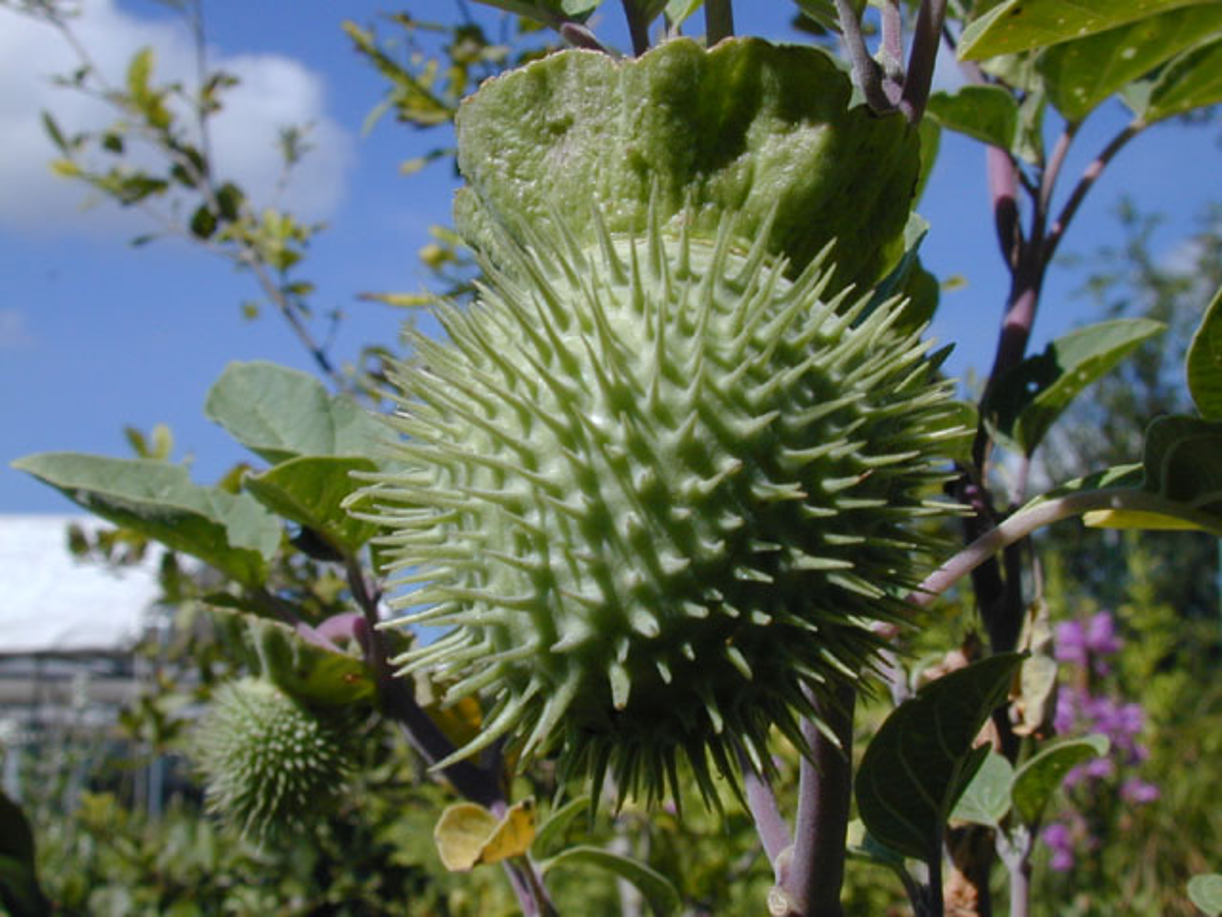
| farther one between the yellowing leaf seen at x=1137, y=520 and the thin branch seen at x=1087, y=186 | the thin branch |
| the second spiky seed pod seen at x=268, y=759 aperture needed | 2.5 cm |
| the spiny green seed pod seen at x=657, y=495 est. width | 5.5 cm |
| depth to the broad oval leaf seen at x=167, y=509 | 22.6 cm |
